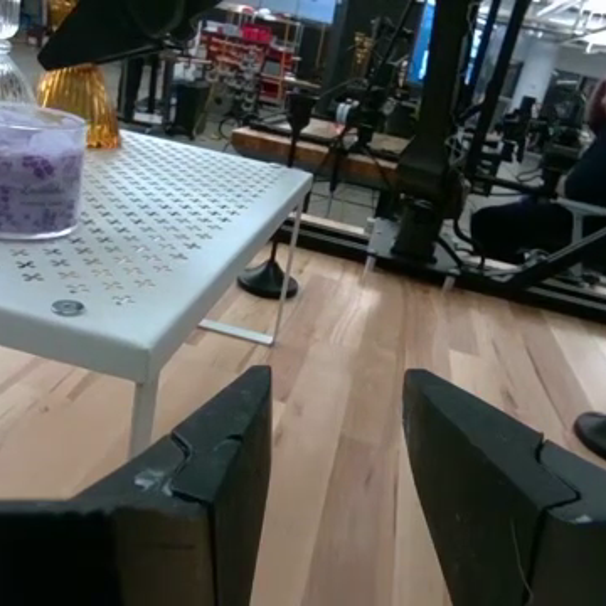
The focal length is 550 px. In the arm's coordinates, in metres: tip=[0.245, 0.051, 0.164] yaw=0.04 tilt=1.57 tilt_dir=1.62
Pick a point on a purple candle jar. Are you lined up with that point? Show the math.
Purple candle jar: at (10, 143)
Going straight down, the gripper lands: below the image
Gap right in the image ≈ -0.125 m
Gap up in the image ≈ 0.115 m
Image right, in the arm's axes = (cos(yaw), sin(yaw)) = (cos(0.04), sin(0.04)) = (0.999, 0.040)
Image up, in the arm's axes = (-sin(yaw), cos(yaw)) = (-0.040, 0.999)
Move = gap right × image right + gap up × image up = -0.125 × (0.999, 0.040) + 0.115 × (-0.040, 0.999) = (-0.129, 0.110) m
Target = tip + move = (0.245, 0.051) + (-0.129, 0.110) = (0.116, 0.161) m
Distance to move = √((-0.129)² + 0.110²) = 0.170 m
Lined up (within 0.02 m)? 0.170 ≥ 0.02, so no
